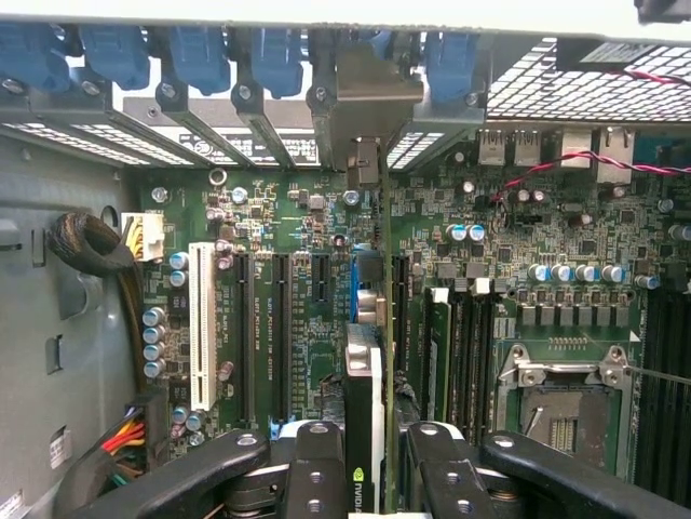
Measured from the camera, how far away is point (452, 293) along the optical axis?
0.699ft

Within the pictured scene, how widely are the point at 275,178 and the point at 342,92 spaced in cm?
11.6

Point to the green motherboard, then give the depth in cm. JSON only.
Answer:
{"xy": [270, 216], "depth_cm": 22.4}

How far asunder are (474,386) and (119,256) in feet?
0.617

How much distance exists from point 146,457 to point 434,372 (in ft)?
0.493

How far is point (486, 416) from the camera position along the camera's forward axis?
23.2 cm

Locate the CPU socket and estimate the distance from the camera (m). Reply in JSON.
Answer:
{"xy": [560, 399], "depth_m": 0.234}

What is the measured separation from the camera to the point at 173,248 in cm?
22.3

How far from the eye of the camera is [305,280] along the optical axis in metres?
0.227

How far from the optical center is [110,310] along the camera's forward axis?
0.208 m

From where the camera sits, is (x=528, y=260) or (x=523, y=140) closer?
(x=523, y=140)

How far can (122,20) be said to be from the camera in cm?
7.4

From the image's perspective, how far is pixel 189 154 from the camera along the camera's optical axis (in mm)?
184

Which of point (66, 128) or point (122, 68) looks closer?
point (122, 68)

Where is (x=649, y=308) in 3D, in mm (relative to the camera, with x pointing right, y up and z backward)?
(169, -24, -233)

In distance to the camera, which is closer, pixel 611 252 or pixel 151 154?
pixel 151 154

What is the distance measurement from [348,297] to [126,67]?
5.98 inches

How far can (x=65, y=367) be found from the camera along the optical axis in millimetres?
174

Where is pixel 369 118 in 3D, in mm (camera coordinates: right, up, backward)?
(7, 43, -125)

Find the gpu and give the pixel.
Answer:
(365, 382)
